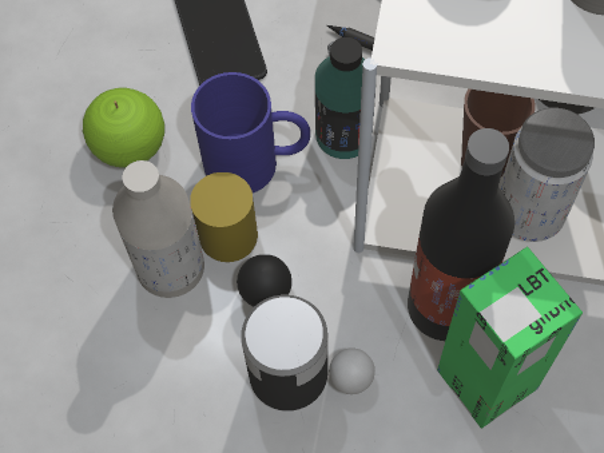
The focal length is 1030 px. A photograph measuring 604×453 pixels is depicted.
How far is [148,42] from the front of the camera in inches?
45.48

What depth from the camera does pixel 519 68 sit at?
75.2 centimetres

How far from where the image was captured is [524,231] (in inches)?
39.36

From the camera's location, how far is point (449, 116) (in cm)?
108.9

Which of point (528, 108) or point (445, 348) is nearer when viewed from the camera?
point (445, 348)

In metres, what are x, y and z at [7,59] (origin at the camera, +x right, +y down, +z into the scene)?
(-0.318, -0.181, 1.148)

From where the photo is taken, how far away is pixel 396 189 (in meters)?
1.051

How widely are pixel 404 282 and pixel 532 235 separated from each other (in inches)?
5.31

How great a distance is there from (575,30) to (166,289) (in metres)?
0.457

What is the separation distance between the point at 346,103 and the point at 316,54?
17.3 cm

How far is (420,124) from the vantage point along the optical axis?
3.562 feet

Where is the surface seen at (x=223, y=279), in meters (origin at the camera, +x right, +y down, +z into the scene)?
(-0.077, 0.053, 1.024)

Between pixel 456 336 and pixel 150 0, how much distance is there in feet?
1.823

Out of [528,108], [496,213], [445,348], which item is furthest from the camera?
[528,108]

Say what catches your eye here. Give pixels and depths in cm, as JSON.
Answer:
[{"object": "can", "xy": [286, 352], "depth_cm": 87.2}, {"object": "bottle", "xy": [158, 231], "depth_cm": 90.0}, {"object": "ball", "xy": [352, 370], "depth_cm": 93.4}]

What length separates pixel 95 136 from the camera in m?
1.030

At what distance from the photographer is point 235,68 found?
1.127m
